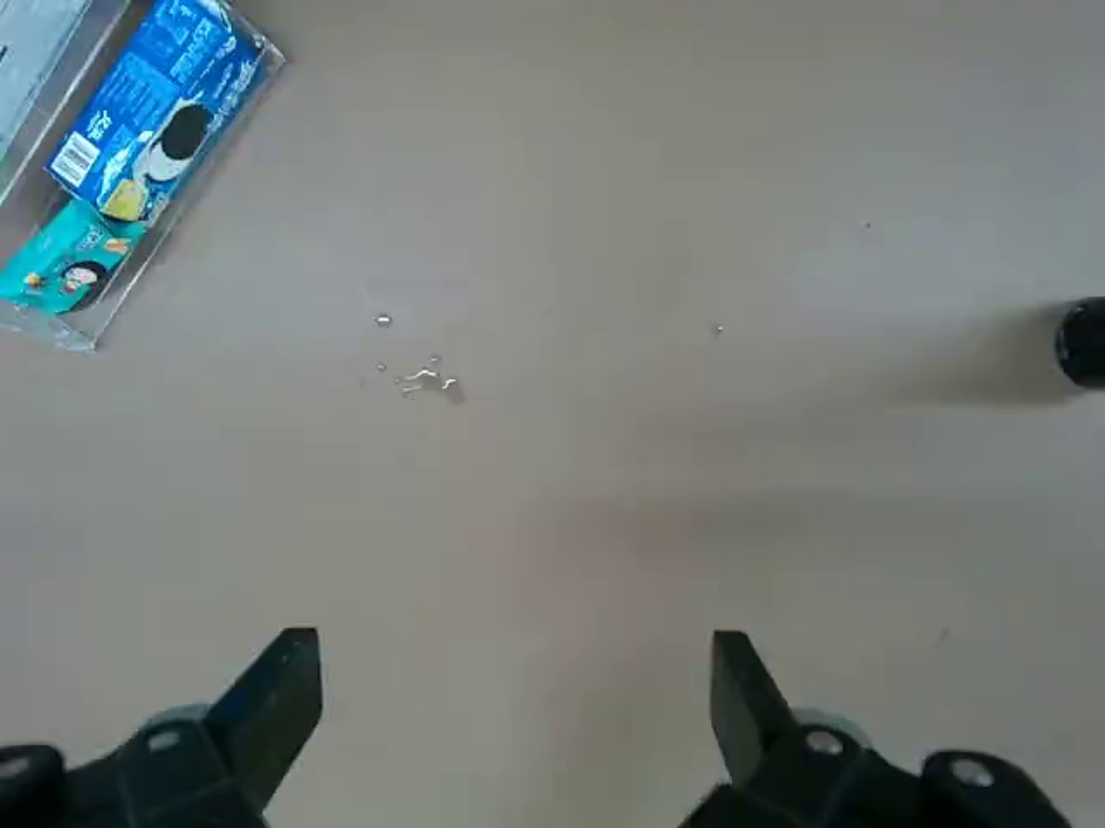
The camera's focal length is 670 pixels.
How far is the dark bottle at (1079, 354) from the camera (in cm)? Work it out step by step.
Real size: about 7.6 cm
Edge pixels: (1079, 301), (1079, 385)
Size in pixels = 385 - 301 = 84 px
Depth = focal length * real size / size in pixels = 670 * 7.6 / 84 = 60.6 cm
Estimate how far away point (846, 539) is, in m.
0.63
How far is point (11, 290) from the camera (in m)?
0.53
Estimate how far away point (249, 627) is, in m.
0.63
